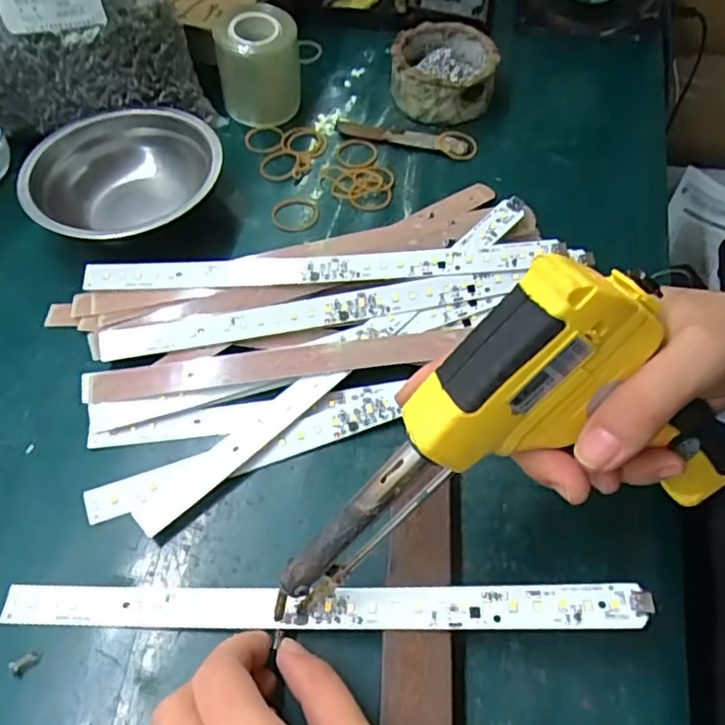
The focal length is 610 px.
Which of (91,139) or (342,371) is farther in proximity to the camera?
(91,139)

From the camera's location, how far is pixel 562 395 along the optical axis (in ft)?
0.696

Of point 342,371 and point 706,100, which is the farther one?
point 706,100

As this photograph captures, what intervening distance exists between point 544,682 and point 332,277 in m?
0.235

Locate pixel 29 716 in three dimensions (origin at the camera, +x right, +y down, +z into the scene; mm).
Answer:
(-143, 152, 261)

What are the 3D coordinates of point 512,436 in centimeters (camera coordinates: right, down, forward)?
(5.4, 2.6, 21.8)

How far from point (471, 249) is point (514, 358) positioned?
176 mm

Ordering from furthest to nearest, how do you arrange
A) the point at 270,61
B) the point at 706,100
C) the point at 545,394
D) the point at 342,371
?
1. the point at 706,100
2. the point at 270,61
3. the point at 342,371
4. the point at 545,394

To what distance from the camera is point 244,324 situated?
0.358m

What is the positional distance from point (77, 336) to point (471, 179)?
0.288 meters

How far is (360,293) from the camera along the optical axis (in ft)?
1.171

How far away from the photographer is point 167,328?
1.185 ft

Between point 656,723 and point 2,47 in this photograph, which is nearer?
point 656,723

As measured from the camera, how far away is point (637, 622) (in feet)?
0.798

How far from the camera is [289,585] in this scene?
24.6cm

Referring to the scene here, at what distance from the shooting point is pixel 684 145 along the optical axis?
1.028 meters

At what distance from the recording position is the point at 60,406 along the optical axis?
346mm

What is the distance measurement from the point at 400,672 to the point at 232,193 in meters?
0.336

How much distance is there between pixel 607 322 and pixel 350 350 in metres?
0.167

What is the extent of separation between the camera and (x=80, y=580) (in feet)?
0.955

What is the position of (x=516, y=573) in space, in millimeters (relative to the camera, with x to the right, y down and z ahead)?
(73, 99, 287)

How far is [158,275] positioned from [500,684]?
290 millimetres

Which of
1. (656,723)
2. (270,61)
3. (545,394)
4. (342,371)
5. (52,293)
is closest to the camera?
(545,394)
